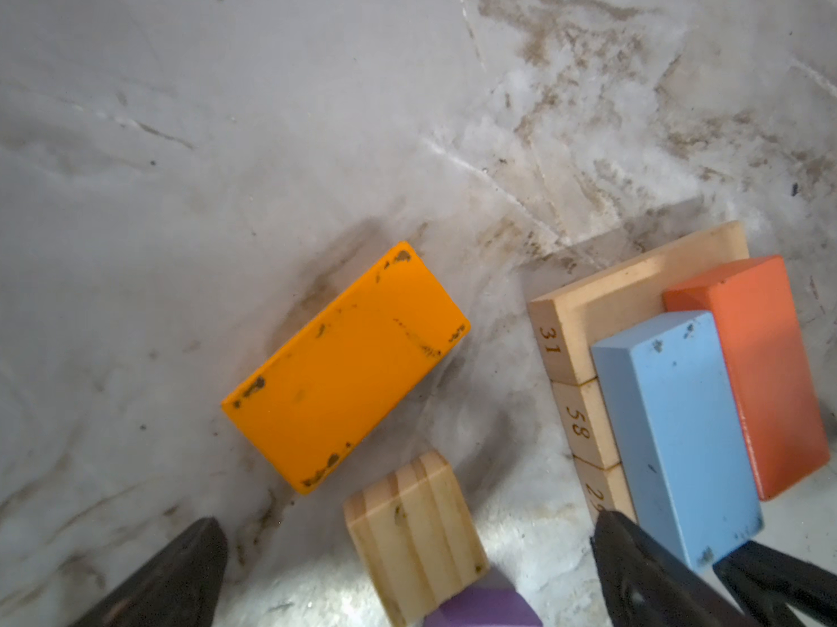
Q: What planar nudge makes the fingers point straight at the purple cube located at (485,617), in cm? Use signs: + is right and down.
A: [+2.1, +2.6]
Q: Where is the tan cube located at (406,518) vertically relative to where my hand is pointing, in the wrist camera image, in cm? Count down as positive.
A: -0.3
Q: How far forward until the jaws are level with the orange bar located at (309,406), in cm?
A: 1.2
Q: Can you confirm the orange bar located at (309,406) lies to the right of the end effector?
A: no
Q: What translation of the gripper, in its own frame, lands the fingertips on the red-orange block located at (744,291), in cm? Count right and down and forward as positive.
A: [+9.3, -4.8, +3.6]
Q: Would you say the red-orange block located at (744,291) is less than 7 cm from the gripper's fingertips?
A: no
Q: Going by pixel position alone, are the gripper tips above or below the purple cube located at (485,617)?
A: above
